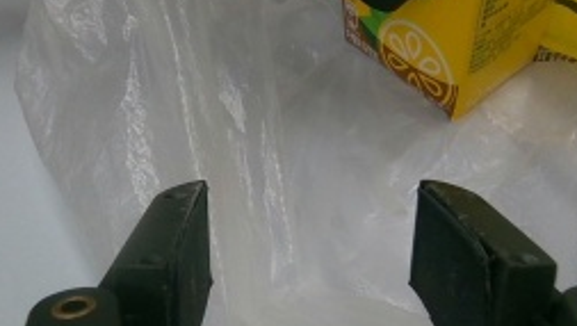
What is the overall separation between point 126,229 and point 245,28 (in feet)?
0.35

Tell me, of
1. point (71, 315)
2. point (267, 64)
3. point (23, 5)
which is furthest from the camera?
point (23, 5)

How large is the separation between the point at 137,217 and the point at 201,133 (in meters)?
0.04

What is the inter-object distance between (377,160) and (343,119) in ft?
0.08

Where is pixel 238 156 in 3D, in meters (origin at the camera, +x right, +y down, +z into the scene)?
(-0.019, -0.002, 0.191)

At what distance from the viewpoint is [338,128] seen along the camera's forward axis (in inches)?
7.47

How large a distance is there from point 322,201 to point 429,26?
0.217 ft

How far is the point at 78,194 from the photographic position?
0.20 metres

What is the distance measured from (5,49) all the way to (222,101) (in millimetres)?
141

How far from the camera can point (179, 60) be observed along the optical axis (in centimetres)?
22.3

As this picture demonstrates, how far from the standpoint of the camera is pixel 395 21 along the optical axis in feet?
0.58

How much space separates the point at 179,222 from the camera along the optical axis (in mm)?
84

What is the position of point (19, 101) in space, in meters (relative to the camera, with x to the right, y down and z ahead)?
(-0.129, -0.029, 0.239)

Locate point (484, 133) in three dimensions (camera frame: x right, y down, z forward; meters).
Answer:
(0.069, -0.010, 0.176)

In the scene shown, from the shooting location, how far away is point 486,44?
0.16m

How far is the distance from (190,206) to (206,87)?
0.13 metres

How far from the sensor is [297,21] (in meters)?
0.23

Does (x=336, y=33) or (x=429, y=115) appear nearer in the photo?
(x=429, y=115)

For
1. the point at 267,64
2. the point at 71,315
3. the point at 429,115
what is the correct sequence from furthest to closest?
the point at 267,64 > the point at 429,115 > the point at 71,315

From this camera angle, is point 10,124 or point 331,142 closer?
point 331,142

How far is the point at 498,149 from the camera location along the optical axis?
171mm

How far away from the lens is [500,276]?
0.230 ft

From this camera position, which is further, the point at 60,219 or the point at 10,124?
the point at 10,124
